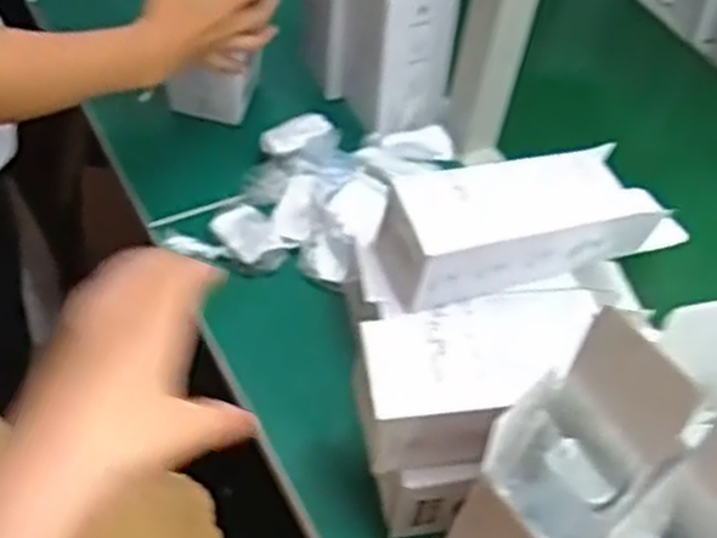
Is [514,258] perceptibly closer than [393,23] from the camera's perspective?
Yes

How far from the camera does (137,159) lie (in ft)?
2.979

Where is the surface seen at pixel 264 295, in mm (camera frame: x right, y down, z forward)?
(-78, 22, 767)

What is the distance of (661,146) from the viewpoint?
1.211 metres

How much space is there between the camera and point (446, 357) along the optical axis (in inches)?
22.75

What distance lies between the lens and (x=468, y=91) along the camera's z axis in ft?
2.830

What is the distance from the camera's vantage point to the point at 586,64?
1248 mm

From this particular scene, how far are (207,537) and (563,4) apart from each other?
0.860 m

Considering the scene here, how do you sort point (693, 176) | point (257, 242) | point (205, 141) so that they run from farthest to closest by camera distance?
point (693, 176) → point (205, 141) → point (257, 242)

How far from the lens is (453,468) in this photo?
600mm

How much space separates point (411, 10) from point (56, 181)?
769mm

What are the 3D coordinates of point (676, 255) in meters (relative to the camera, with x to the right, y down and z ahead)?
(0.405, -0.016, 1.236)

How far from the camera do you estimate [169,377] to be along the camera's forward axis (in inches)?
14.29

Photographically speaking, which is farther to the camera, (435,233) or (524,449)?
(435,233)

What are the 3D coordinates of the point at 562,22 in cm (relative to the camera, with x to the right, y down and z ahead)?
(25.9, -31.5, 123.5)

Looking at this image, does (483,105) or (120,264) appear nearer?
(120,264)

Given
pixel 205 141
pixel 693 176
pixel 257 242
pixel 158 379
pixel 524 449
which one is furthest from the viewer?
pixel 693 176

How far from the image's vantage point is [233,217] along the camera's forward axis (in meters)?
0.812

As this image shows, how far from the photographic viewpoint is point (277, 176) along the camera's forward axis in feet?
2.768

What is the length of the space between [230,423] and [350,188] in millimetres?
444

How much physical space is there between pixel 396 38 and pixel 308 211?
0.168 m

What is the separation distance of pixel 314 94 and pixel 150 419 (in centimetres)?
63.9

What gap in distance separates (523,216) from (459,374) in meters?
0.153
